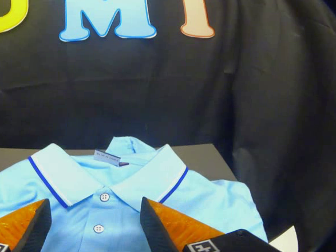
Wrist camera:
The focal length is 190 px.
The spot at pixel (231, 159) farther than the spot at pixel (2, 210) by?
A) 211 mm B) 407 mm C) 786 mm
C)

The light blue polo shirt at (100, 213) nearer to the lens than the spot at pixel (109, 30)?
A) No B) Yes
B)

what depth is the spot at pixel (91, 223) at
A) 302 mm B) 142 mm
B)

